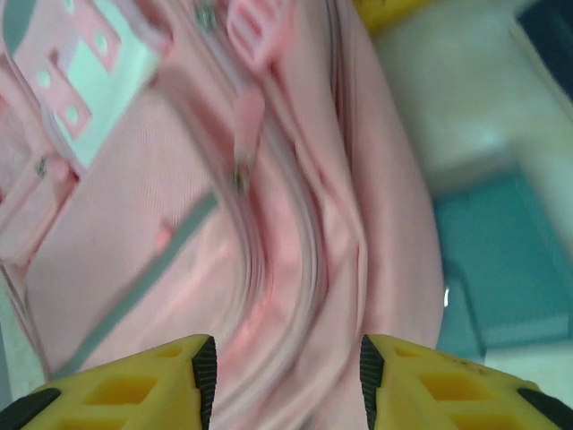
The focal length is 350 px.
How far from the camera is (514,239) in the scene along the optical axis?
0.152 metres

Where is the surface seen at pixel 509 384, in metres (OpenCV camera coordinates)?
(0.041, 0.030, 0.064)

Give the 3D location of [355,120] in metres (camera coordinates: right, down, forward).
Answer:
(0.031, -0.045, 0.160)

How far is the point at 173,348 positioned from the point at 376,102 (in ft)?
0.429

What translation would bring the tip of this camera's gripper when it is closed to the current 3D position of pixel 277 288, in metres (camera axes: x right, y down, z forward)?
(-0.005, -0.001, 0.077)

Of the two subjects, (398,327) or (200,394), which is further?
(398,327)

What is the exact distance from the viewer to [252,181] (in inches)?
6.74

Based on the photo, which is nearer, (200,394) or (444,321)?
(200,394)

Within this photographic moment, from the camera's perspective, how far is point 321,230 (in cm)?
16.2

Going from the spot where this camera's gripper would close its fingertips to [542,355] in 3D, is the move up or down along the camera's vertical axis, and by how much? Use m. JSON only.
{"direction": "down", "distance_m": 0.028}

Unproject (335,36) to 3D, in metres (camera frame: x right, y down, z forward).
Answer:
(0.022, -0.083, 0.160)

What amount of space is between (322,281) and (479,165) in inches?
3.75

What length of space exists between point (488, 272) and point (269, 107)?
12.5cm

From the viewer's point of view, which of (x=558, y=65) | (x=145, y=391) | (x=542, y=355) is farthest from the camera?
(x=542, y=355)

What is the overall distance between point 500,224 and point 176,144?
16.0 centimetres

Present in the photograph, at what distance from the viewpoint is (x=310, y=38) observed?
15.5 centimetres

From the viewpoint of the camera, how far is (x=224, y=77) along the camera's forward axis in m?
0.172

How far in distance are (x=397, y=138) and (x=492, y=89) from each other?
54 millimetres

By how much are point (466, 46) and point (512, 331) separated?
0.447 ft

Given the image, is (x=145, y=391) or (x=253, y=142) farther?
(x=253, y=142)

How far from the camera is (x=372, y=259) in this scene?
0.157 meters

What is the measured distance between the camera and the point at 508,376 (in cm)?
6.7

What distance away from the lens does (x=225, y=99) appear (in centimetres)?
17.3

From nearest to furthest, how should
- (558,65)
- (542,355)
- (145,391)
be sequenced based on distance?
(145,391) < (558,65) < (542,355)

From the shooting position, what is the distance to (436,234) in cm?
16.9

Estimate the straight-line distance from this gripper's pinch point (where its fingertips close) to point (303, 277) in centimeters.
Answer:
6.8

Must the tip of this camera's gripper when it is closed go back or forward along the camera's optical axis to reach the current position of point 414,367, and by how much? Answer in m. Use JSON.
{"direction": "back", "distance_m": 0.022}
